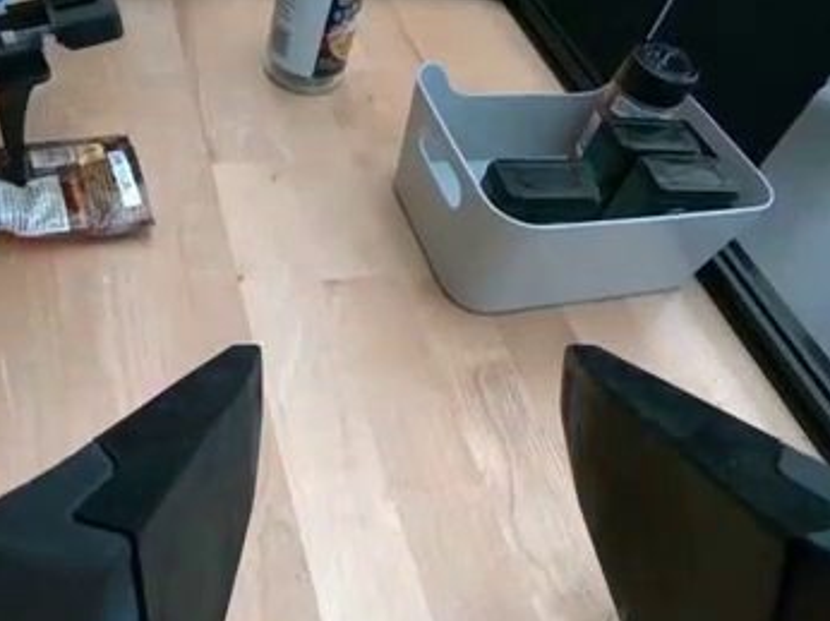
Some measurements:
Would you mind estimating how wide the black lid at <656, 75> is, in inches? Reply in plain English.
The span of the black lid at <656, 75> from edge to edge is 1.7 inches.
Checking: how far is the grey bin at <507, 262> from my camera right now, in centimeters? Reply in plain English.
Measured from the camera, the grey bin at <507, 262> is 41.5 centimeters away.
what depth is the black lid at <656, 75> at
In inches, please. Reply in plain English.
The black lid at <656, 75> is at a depth of 18.3 inches.
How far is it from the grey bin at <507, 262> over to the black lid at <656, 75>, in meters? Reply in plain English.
The Euclidean distance from the grey bin at <507, 262> to the black lid at <656, 75> measures 0.157 meters.
